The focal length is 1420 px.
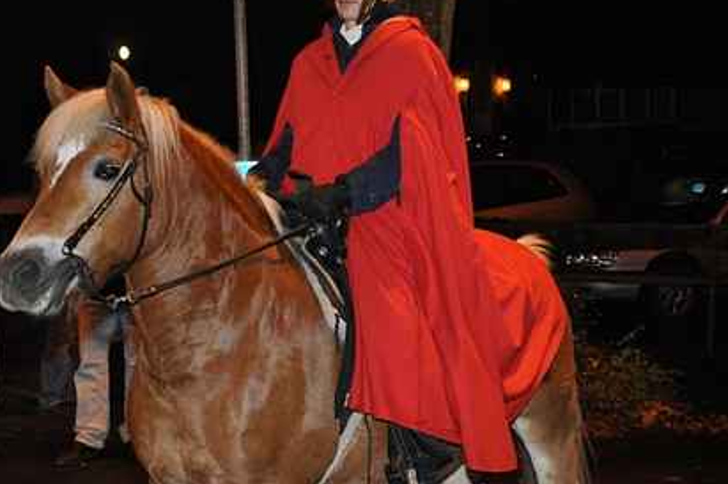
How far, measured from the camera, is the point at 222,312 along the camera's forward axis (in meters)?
4.73

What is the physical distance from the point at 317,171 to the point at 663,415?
19.2 feet

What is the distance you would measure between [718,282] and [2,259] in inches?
274

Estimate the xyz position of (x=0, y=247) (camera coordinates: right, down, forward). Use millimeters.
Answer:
(-5719, 86, 22194)

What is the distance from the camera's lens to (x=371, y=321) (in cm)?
488

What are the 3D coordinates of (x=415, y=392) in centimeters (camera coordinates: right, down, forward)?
(17, 51, 485)

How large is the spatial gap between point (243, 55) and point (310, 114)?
2.74 m

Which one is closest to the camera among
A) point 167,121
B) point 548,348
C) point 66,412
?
point 167,121

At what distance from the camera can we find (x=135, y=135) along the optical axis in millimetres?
4456

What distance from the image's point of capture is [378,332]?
4858mm

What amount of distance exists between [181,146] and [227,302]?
542 millimetres

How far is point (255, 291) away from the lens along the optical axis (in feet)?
15.8

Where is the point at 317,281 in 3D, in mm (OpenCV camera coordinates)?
(-164, 138, 5049)

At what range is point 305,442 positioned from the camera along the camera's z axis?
15.7ft

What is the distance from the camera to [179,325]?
4.66m

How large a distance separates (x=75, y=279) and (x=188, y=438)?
734 millimetres

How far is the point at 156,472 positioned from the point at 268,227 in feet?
3.07

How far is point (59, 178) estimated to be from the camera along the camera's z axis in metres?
4.31

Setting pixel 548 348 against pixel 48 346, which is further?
pixel 48 346

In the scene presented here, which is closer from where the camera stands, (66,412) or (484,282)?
(484,282)

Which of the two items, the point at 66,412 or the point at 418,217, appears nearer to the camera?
the point at 418,217

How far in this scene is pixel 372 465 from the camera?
5.08 meters

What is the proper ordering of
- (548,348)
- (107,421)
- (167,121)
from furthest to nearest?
1. (107,421)
2. (548,348)
3. (167,121)
